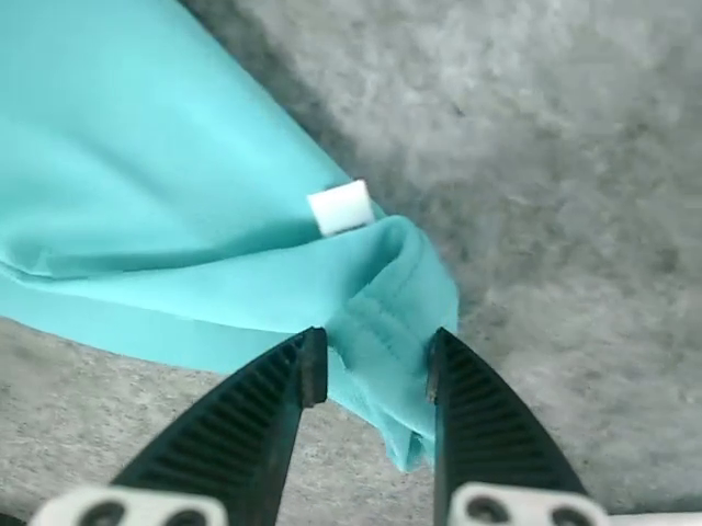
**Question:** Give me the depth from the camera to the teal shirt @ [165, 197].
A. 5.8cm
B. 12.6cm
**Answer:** B

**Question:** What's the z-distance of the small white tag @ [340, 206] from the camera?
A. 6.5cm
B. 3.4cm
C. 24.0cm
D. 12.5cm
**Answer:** D

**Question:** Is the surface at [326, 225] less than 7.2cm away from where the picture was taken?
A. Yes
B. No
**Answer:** B

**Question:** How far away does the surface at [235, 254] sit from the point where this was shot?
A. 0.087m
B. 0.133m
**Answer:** B

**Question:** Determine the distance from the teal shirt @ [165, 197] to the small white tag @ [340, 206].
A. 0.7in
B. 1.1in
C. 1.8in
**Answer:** C

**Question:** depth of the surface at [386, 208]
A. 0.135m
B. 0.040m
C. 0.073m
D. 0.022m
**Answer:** A

